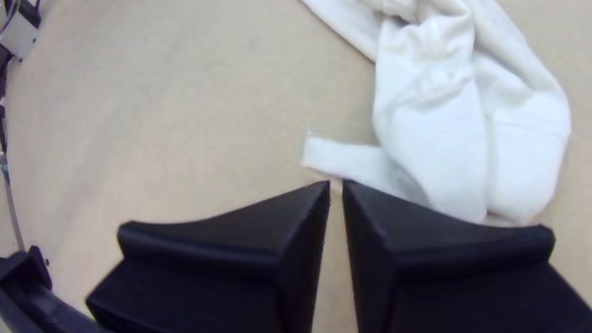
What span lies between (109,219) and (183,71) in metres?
0.120

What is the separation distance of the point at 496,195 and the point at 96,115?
0.893ft

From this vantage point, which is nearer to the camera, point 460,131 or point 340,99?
point 460,131

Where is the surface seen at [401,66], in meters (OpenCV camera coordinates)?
(0.049, -0.046, 0.122)

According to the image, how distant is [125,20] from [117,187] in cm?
15.5

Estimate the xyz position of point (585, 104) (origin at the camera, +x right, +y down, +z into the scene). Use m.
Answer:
(0.203, -0.032, 0.123)

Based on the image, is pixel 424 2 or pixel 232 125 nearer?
pixel 424 2

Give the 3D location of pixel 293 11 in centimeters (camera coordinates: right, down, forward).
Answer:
(-0.4, -10.5, 17.7)

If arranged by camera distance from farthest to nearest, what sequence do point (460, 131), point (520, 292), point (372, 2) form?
point (372, 2) > point (460, 131) > point (520, 292)

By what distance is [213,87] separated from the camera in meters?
0.176

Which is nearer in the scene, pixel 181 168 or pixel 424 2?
pixel 424 2

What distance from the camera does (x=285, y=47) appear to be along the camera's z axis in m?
0.172

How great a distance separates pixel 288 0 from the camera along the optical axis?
0.180 m

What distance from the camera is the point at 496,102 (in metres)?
0.114

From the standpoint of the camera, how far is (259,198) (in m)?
0.157

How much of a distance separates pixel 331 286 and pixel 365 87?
0.111 meters

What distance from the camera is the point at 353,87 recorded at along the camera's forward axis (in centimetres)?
15.9

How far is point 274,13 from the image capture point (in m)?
0.180

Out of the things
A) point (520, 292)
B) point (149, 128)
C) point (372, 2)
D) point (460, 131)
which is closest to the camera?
point (520, 292)

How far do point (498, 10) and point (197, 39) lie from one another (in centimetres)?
20.0

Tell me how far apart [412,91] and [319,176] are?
0.211ft

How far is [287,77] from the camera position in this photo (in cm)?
16.8

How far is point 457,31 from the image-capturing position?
112mm
